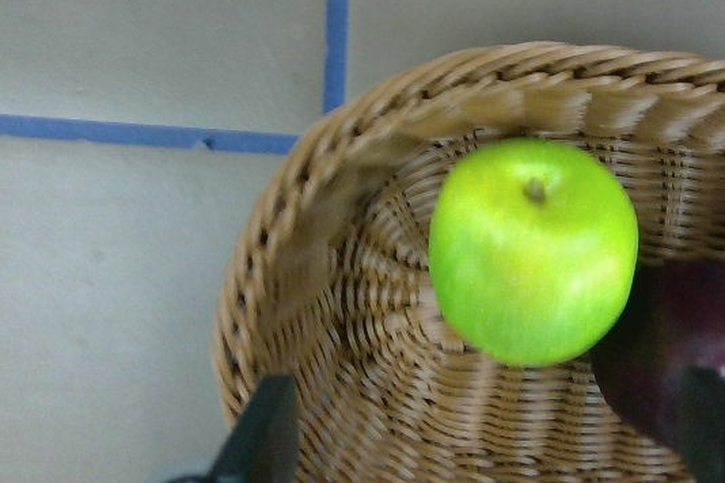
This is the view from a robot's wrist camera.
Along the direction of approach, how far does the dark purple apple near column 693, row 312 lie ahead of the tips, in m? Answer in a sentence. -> Along the tool axis, the dark purple apple near column 693, row 312 sits beyond the tool tip by 0.082 m.
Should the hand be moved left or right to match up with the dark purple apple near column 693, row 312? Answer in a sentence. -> With respect to the fingers, the dark purple apple near column 693, row 312 is located on the right.
